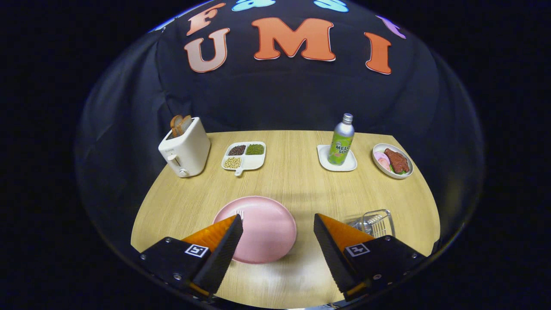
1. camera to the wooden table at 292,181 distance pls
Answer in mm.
about 418 mm
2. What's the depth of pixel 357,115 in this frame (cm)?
about 63.2 cm
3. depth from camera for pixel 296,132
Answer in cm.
about 63.3 cm
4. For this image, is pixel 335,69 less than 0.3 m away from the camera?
nope
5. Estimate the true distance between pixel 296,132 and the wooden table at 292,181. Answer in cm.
about 30.8 cm
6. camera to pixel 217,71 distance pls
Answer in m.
about 0.515 m
